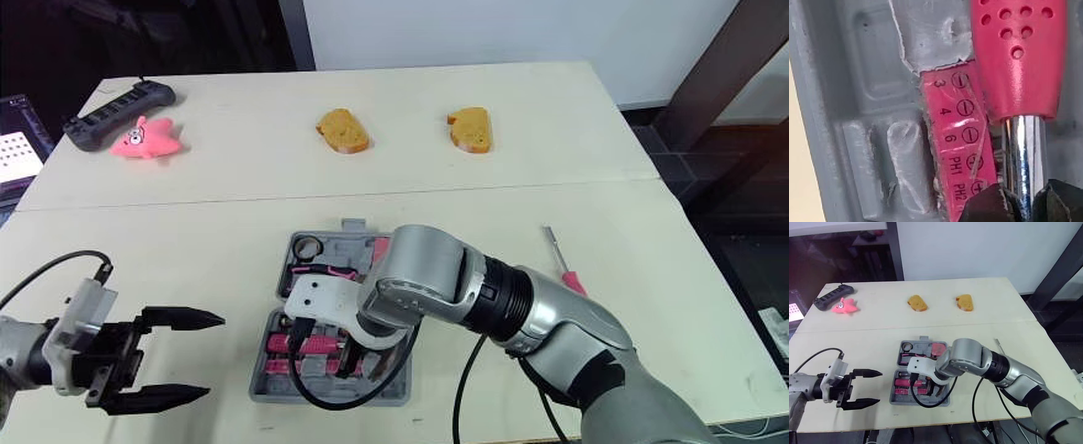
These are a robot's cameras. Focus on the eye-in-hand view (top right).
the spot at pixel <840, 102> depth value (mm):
133
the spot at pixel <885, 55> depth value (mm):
135
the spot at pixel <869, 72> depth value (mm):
135
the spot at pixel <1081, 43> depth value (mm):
118
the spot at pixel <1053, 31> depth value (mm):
98
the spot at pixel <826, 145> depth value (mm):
131
